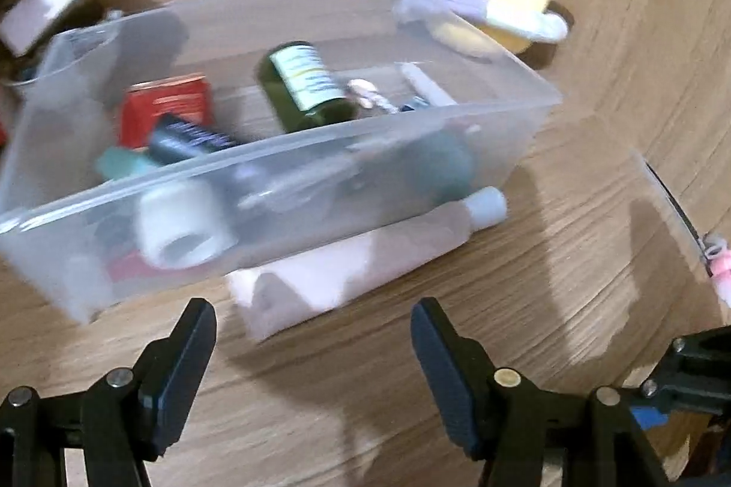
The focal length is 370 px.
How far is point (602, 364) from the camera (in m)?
0.137
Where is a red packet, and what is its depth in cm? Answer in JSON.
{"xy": [186, 98], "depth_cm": 20.3}
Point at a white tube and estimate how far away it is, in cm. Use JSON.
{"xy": [276, 295], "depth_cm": 15.5}
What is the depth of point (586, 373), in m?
0.135
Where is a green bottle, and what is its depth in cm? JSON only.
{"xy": [306, 98], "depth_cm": 18.4}
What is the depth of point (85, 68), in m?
0.197
